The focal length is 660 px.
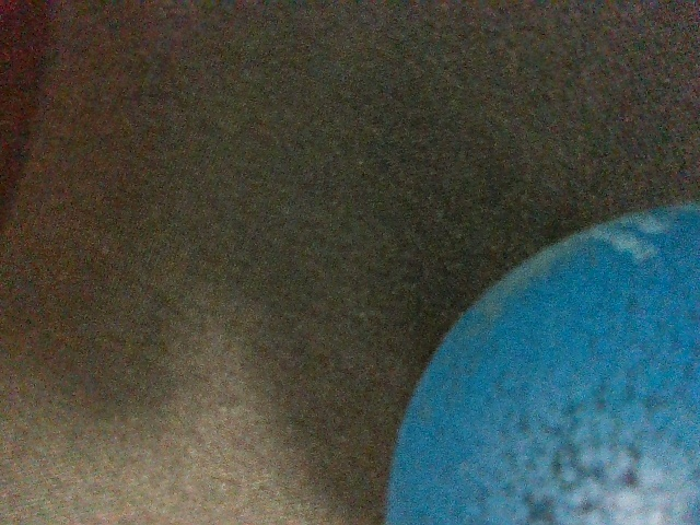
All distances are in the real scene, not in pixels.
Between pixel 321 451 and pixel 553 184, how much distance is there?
4.9 centimetres

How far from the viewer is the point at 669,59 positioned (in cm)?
9.2

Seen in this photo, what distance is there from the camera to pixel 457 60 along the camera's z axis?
0.09 m

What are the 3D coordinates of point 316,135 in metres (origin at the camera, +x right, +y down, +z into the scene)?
(-0.005, -0.018, 0.093)

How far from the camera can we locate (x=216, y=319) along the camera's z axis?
94mm

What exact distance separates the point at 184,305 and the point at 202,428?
17mm

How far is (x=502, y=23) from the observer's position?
92mm

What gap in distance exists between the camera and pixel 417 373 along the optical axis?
0.09 meters

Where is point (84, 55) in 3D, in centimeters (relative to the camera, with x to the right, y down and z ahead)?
(-3.7, -2.9, 9.4)

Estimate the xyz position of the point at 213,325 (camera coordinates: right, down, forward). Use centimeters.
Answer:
(-1.9, 0.9, 9.4)

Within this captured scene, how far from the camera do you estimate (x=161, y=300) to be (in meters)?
0.09

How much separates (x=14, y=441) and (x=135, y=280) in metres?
0.03

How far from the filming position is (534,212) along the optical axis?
0.302ft

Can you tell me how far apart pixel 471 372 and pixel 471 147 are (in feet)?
0.15

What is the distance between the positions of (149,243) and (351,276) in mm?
29

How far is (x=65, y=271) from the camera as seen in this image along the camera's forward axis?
0.09 m

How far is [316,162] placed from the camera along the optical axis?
0.305 ft

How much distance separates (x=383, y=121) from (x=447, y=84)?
0.01 m
